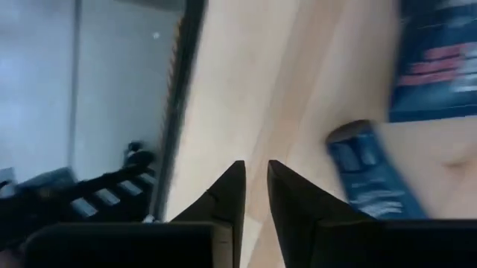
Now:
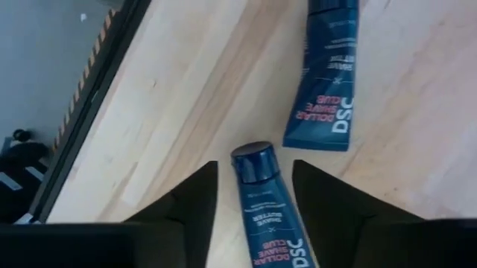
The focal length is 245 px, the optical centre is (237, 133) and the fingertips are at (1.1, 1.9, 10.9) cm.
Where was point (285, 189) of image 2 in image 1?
[398, 174]
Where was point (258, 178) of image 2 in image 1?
[362, 163]
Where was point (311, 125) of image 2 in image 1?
[424, 90]
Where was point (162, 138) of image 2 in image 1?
[246, 136]
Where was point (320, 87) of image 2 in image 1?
[431, 38]
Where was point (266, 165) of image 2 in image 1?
[370, 149]
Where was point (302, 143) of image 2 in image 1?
[412, 114]
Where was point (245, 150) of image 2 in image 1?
[340, 135]
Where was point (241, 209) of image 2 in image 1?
[347, 201]
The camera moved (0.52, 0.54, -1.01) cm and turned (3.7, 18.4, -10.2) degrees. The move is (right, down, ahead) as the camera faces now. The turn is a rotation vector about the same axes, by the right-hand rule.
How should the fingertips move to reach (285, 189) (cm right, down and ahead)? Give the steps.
In image 1: (398, 174)
Lens distortion: small
With the camera's turn undone = (398, 174) rotated by (-3.7, -18.4, 10.2) degrees = (295, 202)
Parallax in y = 202 - 189 = 13 px
Pixels from centre = 202 - 133 = 69 px
Depth = (focal length * move down - pixels from centre * move ahead) / parallax = (245 * 0.54 - 69 * (-1.01)) / 13 = (132.3 - (-69.69)) / 13 = 201.99 / 13 = 15.5 cm
Right of the camera = (x - centre x) * depth / focal length = (285 - 237) * 15.5 / 245 = 3.0 cm
Down from the camera = (y - centre y) * depth / focal length = (189 - 133) * 15.5 / 245 = 3.5 cm
Offset = (right, down, depth) - fingertips = (3.0, 3.5, 15.5) - (1.1, 1.9, 10.9) = (1.9, 1.6, 4.6) cm
Would the fingertips close on that exact spot? no
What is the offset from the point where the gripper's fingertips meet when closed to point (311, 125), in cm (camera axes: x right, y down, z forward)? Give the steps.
In image 1: (424, 90)
Lens distortion: small, but the parallax is too slight for a reliable depth
Depth by eye ~ 15.0 cm
Right of the camera = (x - centre x) * depth / focal length = (311 - 237) * 15.0 / 245 = 4.5 cm
Down from the camera = (y - centre y) * depth / focal length = (125 - 133) * 15.0 / 245 = -0.5 cm
Offset = (right, down, depth) - fingertips = (4.5, -0.5, 15.0) - (1.1, 1.9, 10.9) = (3.4, -2.4, 4.1) cm
Would the fingertips close on that exact spot? no
